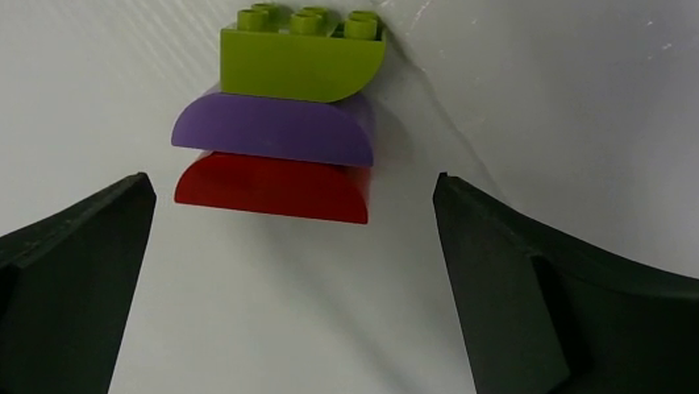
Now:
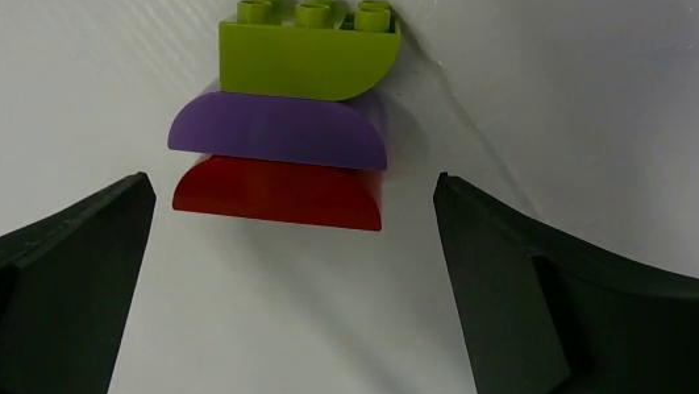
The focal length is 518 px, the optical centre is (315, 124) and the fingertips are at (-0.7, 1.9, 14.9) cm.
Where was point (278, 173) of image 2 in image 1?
[274, 169]
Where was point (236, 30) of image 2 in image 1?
[236, 37]
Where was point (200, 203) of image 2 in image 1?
[202, 197]
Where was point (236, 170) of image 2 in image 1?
[235, 166]
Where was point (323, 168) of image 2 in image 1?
[314, 164]
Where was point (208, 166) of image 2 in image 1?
[209, 162]
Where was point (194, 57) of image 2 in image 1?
[196, 61]
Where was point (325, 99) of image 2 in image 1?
[316, 101]
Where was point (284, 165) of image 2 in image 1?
[280, 161]
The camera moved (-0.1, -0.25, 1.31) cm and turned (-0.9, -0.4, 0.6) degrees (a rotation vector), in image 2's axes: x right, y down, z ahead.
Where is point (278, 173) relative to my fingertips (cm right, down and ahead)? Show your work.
In image 1: (274, 169)
Lens distortion: small, but the shift is too small to rely on once the turn is undone
Depth ≈ 14.8 cm
Right of the camera = (x - centre x) * depth / focal length = (278 - 315) * 14.8 / 518 = -1.1 cm
Down from the camera = (y - centre y) * depth / focal length = (173 - 124) * 14.8 / 518 = 1.4 cm
Offset = (right, down, depth) - fingertips = (-1.1, 1.4, 14.8) - (-0.7, 1.9, 14.9) = (-0.4, -0.5, -0.1) cm
Is that point where the fingertips would close? yes
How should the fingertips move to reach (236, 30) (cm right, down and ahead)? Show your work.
In image 1: (236, 37)
Lens distortion: small
Corrected for the turn = (236, 37) rotated by (0.9, 0.4, -0.6) degrees = (239, 30)
Shift in x = 239 - 236 = 3 px, too small to triangulate
Depth ≈ 13.7 cm
Right of the camera = (x - centre x) * depth / focal length = (236 - 315) * 13.7 / 518 = -2.1 cm
Down from the camera = (y - centre y) * depth / focal length = (30 - 124) * 13.7 / 518 = -2.5 cm
Offset = (right, down, depth) - fingertips = (-2.1, -2.5, 13.7) - (-0.7, 1.9, 14.9) = (-1.4, -4.4, -1.2) cm
Is that point where the fingertips would close? no
